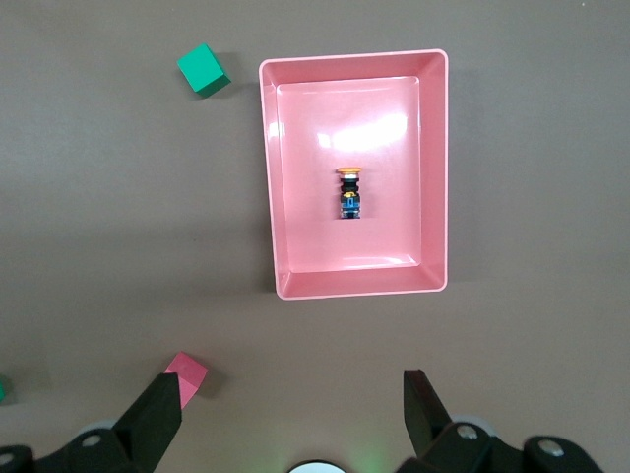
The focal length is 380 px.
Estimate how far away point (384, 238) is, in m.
0.620
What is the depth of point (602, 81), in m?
0.569
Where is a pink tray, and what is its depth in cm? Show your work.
Position in the image: (433, 178)
Endpoints: (352, 55), (366, 294)
Size in pixels = √((366 - 352)² + (294 - 55)²) = 239 px
Actual size ≈ 32.3 cm
Depth = focal length · actual size / size in pixels = 380 · 32.3 / 239 = 51.4 cm
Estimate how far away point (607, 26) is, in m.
0.555
